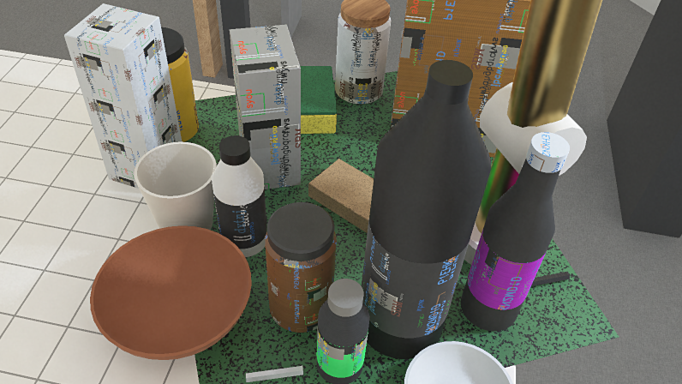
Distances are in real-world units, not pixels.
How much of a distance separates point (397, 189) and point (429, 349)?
0.210 metres

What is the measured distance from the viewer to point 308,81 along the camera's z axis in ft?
2.842

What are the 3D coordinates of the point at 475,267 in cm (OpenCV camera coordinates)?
(13.1, 7.3, 61.1)

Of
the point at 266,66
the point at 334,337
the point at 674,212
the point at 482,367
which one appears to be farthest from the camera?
the point at 674,212

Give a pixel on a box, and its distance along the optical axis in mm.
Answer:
(124,86), 646 mm

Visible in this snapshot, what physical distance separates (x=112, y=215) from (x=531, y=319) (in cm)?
48.5

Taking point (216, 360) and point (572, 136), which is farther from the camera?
point (216, 360)

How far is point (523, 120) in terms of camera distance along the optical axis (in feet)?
1.862

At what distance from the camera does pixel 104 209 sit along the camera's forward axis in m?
0.740

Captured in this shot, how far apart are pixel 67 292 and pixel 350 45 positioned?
455 millimetres

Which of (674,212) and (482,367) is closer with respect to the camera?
(482,367)

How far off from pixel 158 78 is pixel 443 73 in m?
0.378

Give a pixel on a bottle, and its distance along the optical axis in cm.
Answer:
[240, 196], 62.9 cm

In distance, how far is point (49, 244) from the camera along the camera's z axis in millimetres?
700

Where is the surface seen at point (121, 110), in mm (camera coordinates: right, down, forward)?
(-237, -88, 674)

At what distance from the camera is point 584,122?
2401 millimetres

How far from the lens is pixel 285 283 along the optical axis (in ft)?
1.885

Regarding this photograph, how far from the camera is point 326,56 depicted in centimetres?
263.1

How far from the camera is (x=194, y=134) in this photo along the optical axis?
0.828m
